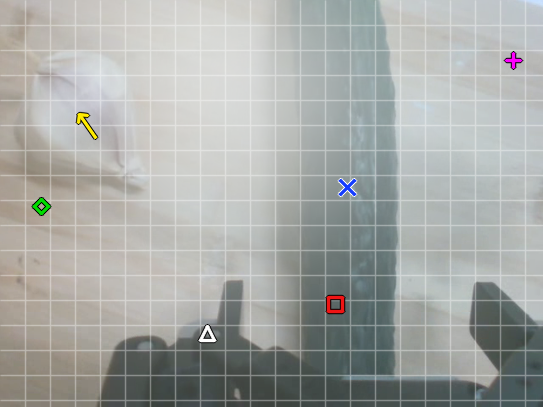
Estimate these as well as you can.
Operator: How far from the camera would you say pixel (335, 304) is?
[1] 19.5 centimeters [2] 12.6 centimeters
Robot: [1] 19.5 centimeters
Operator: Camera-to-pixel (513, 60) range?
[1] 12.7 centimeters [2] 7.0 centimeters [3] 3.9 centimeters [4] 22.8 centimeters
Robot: [4] 22.8 centimeters
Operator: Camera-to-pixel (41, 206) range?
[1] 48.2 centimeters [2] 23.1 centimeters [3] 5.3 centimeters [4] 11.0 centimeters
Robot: [2] 23.1 centimeters
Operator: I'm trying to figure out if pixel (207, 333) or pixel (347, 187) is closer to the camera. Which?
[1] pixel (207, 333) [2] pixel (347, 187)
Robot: [1] pixel (207, 333)
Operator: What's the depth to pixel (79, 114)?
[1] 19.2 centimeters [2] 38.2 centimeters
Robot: [1] 19.2 centimeters
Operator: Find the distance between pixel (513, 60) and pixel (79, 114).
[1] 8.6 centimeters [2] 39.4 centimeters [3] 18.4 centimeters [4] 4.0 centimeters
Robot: [3] 18.4 centimeters
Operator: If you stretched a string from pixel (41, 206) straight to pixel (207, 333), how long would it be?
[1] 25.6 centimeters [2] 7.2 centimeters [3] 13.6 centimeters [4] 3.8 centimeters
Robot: [3] 13.6 centimeters
